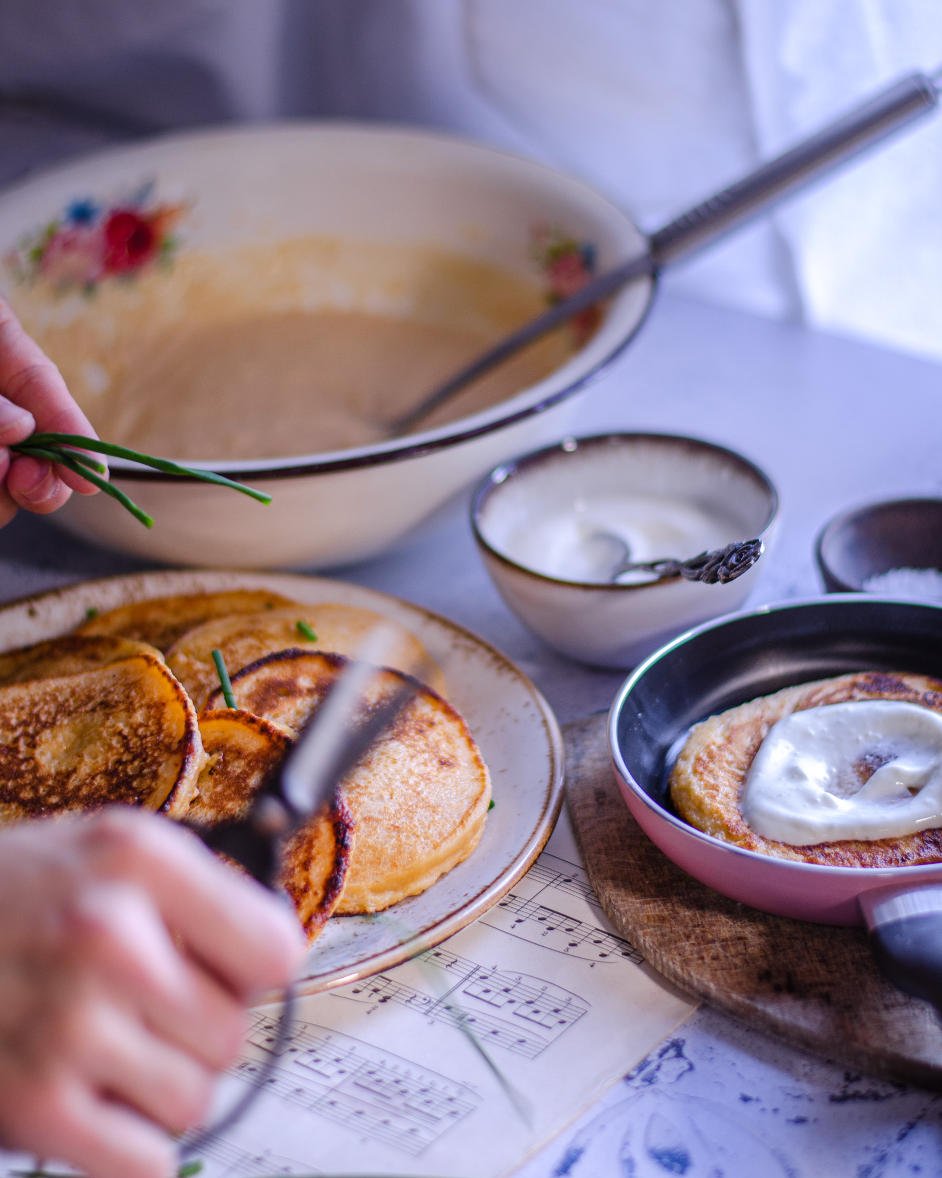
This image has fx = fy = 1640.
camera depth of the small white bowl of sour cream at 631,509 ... 678 millimetres
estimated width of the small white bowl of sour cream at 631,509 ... 121 millimetres
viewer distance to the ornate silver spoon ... 597 millimetres
